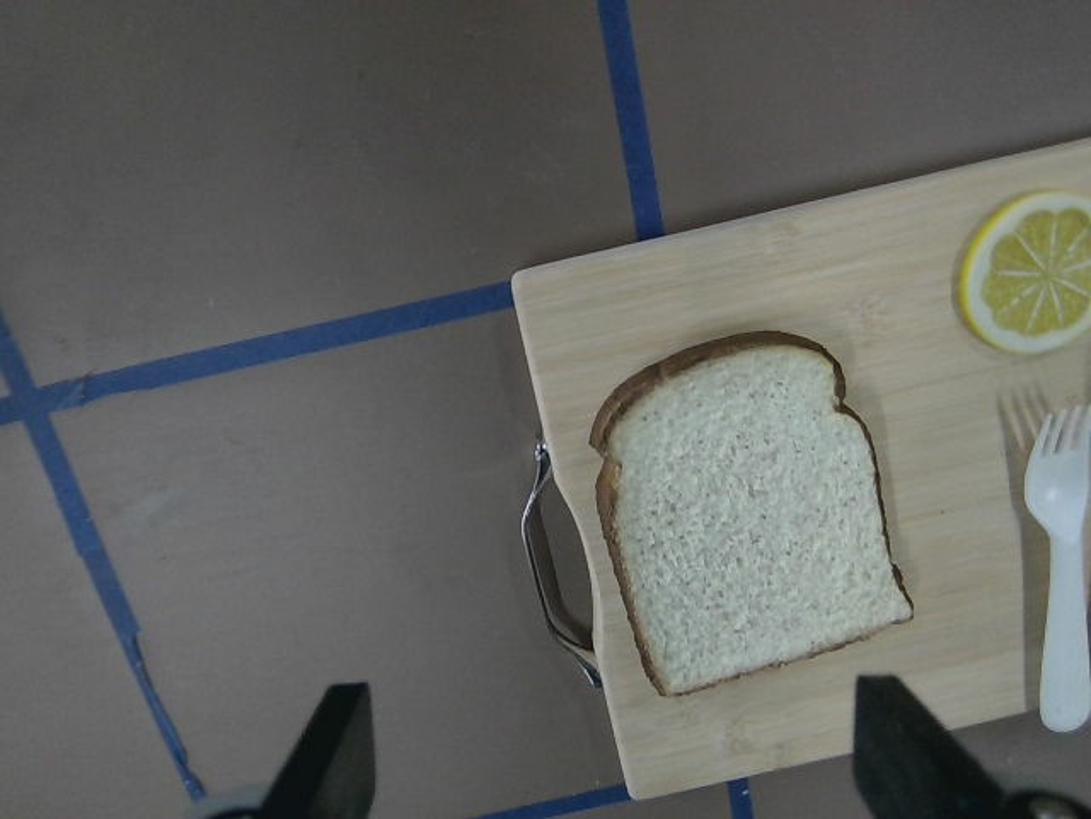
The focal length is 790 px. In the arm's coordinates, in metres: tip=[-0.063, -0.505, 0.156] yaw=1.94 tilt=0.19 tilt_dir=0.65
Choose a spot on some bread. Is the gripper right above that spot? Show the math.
Bread: pixel (740, 504)
Spot straight below the gripper: (561, 463)
Offset right in the picture ≈ 0.070 m
Offset up in the picture ≈ -0.019 m
Picture right, in the arm's axes = (cos(yaw), sin(yaw)) = (cos(1.94), sin(1.94)) = (-0.361, 0.933)
Picture up, in the arm's axes = (-sin(yaw), cos(yaw)) = (-0.933, -0.361)
Move = offset right · picture right + offset up · picture up = 0.070 · (-0.361, 0.933) + (-0.019) · (-0.933, -0.361) = (-0.008, 0.072) m
New position = tip + move = (-0.063, -0.505) + (-0.008, 0.072) = (-0.071, -0.433) m
Distance to move = √((-0.008)² + 0.072²) = 0.072 m
Lined up (within 0.02 m)? 0.072 ≥ 0.02, so no
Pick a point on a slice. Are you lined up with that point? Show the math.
Slice: pixel (1025, 282)
Spot straight below the gripper: (561, 463)
Offset right in the picture ≈ 0.168 m
Offset up in the picture ≈ 0.066 m
Picture right, in the arm's axes = (cos(yaw), sin(yaw)) = (cos(1.94), sin(1.94)) = (-0.361, 0.933)
Picture up, in the arm's axes = (-sin(yaw), cos(yaw)) = (-0.933, -0.361)
Move = offset right · picture right + offset up · picture up = 0.168 · (-0.361, 0.933) + 0.066 · (-0.933, -0.361) = (-0.122, 0.133) m
New position = tip + move = (-0.063, -0.505) + (-0.122, 0.133) = (-0.185, -0.372) m
Distance to move = √((-0.122)² + 0.133²) = 0.180 m
Lined up (within 0.02 m)? 0.180 ≥ 0.02, so no
